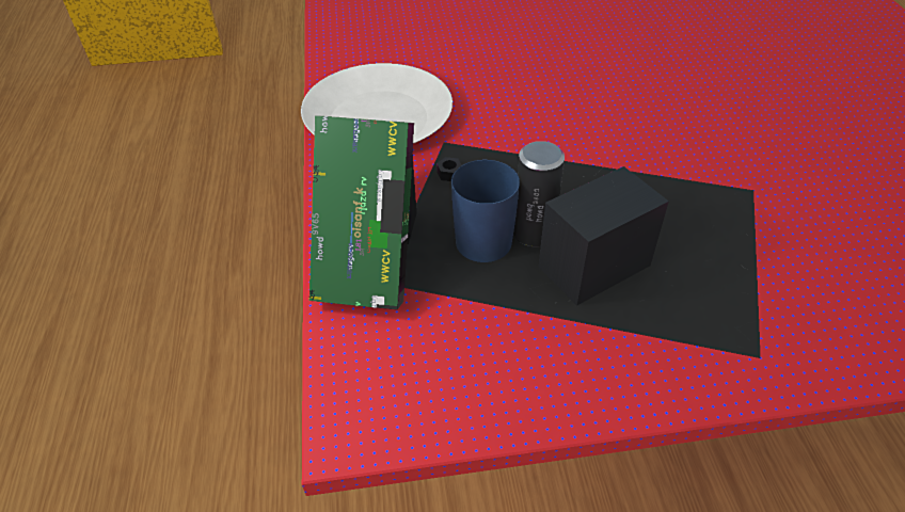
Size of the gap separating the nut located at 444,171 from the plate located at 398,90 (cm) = 4.3 cm
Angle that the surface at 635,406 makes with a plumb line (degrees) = 90°
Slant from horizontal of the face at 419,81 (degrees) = 35°
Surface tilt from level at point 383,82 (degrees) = 34°
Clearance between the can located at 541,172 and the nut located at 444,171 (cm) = 12.3 cm
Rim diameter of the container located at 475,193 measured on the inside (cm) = 7.9 cm
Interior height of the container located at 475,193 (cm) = 9.5 cm
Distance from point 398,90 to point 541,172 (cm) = 42.3 cm
